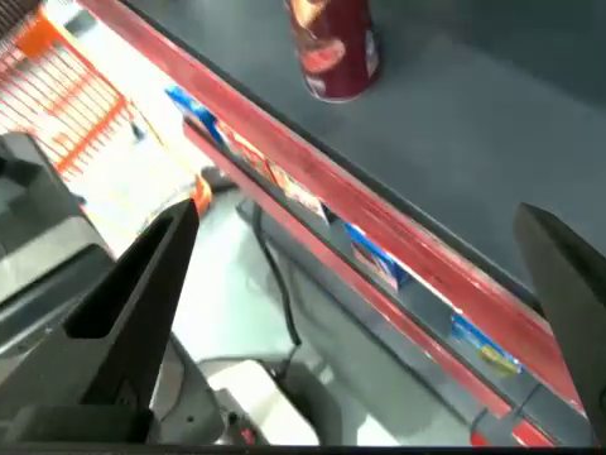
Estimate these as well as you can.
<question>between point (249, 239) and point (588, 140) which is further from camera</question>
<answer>Point (249, 239).</answer>
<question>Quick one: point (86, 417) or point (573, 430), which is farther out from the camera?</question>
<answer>Point (573, 430).</answer>
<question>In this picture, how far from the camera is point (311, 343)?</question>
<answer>132 centimeters.</answer>
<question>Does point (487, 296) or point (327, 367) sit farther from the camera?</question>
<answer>Point (327, 367).</answer>
